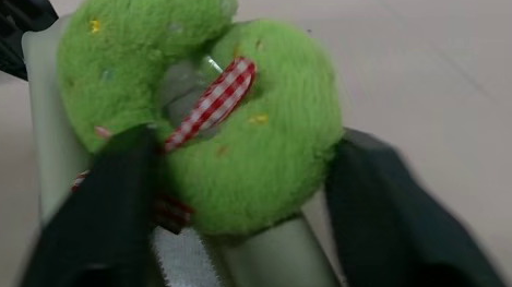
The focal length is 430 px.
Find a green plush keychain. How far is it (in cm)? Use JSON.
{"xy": [248, 175], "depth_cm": 9.1}
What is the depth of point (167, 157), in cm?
10.1
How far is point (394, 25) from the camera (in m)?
0.319
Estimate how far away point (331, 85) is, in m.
0.100
